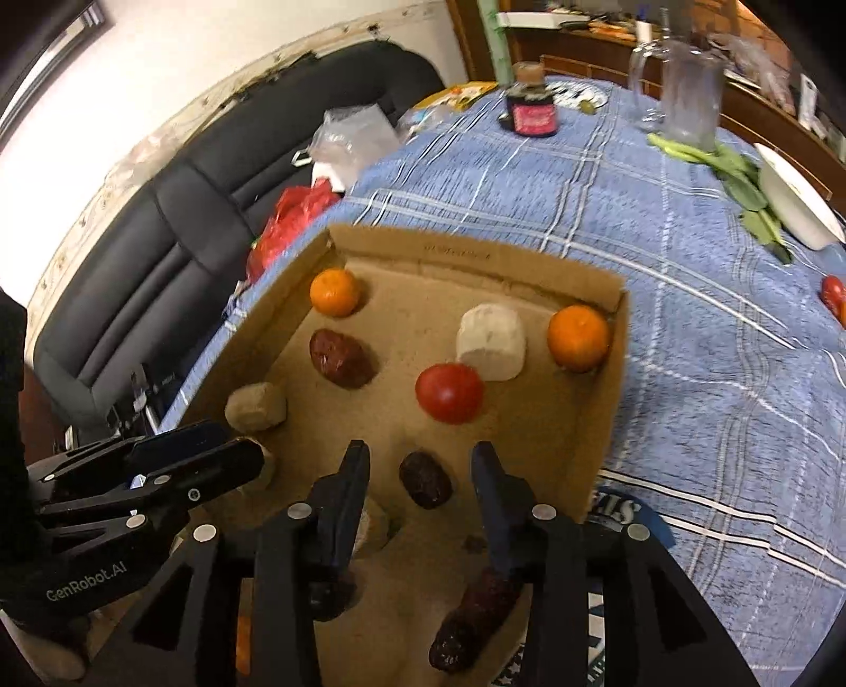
Q1. Do you know how wide the red tomato at [450, 394] is? In cm, please.
A1. 3.1

Q2. In this image, is the white cylinder at [491, 344] narrower than 4.6 cm?
A2. yes

Q3. How far does the red tomato at [450, 394] sit from the small dark date at [425, 478]? In cm, please.
A3. 3.9

Q4. Straight-line distance, the dark bottle at [531, 108] to the shallow cardboard box at [607, 412]? In cm, please.
A4. 32.2

Q5. depth of the dark bottle at [531, 108]
In cm, please.
A5. 24.8

